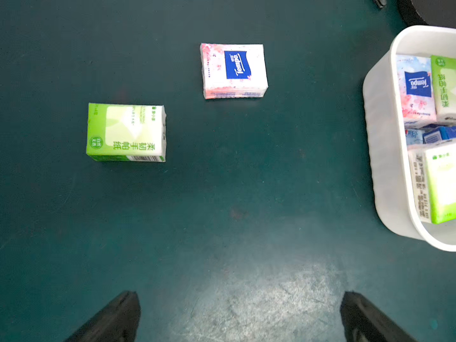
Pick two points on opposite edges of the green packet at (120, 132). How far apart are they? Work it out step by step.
Actual size ~ 7.4 cm
Edges: (87, 131), (165, 134)
Size in pixels = sqrt((165 - 87)**2 + (134 - 131)**2) = 78 px
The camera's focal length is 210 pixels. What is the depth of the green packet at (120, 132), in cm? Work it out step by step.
Distance = focal length * actual size / size in pixels = 210 * 7.4 / 78 = 19.9 cm
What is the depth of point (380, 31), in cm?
31.5
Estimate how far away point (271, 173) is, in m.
0.263
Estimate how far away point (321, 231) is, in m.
0.264
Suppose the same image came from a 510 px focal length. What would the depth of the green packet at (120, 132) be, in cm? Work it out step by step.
Distance = focal length * actual size / size in pixels = 510 * 7.4 / 78 = 48.4 cm
